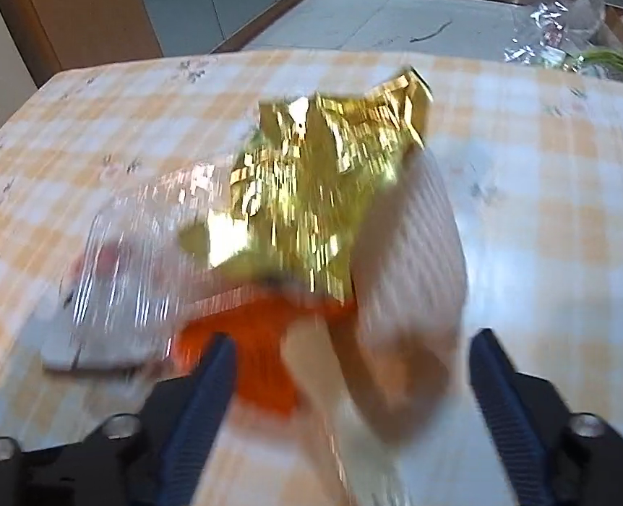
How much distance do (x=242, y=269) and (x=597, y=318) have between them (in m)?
0.194

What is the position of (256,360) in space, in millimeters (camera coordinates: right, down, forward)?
(-29, 56, 227)

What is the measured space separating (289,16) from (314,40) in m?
0.314

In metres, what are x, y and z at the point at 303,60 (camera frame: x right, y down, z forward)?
(-0.012, -0.206, 0.448)

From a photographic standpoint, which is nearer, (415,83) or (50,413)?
(415,83)

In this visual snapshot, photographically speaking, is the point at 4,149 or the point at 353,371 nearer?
the point at 353,371

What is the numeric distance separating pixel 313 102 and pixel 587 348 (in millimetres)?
208

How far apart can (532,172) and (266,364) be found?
0.739 ft

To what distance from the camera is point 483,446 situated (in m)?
0.191

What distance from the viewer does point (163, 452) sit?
0.246 ft

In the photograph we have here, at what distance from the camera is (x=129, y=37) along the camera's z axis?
1.005m

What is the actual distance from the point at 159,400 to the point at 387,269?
124 mm

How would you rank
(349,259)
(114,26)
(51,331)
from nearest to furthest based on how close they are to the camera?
(349,259) → (51,331) → (114,26)

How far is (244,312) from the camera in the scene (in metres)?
0.240

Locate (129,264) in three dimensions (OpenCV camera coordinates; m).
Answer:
(-0.131, 0.010, 0.301)

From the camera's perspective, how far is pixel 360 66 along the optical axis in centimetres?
41.6

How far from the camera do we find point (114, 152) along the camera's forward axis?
41.3 centimetres

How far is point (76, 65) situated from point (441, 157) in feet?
3.183

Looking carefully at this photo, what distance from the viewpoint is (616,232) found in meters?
0.243

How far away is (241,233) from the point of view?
211 millimetres

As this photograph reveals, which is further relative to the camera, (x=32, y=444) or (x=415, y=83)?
(x=32, y=444)

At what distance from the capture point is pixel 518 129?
1.049ft

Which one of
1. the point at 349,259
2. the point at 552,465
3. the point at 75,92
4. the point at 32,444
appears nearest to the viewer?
the point at 552,465
